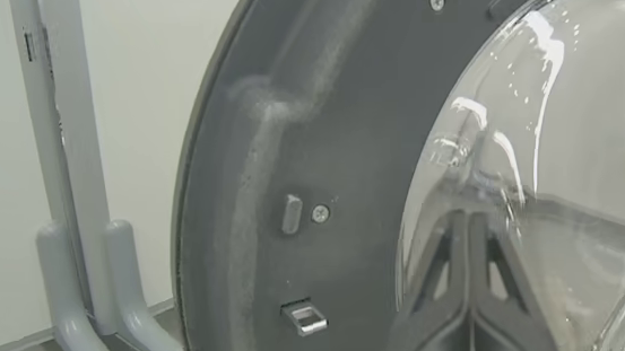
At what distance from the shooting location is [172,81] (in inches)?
31.89

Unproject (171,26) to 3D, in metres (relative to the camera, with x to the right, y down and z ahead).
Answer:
(-0.183, -0.200, 0.785)

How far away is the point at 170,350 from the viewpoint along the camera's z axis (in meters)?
0.811

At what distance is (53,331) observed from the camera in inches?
34.28

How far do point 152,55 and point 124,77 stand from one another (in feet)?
0.142

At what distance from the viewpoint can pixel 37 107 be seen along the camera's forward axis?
0.749m

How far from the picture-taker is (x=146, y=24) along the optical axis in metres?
0.768

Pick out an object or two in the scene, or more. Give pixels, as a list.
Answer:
- door [367, 73]

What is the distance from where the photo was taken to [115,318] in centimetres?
85.5

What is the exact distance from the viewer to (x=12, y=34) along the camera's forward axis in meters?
0.703

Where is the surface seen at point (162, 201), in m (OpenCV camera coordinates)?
(-0.204, 0.034, 0.860)

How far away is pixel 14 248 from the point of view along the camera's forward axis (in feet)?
2.624
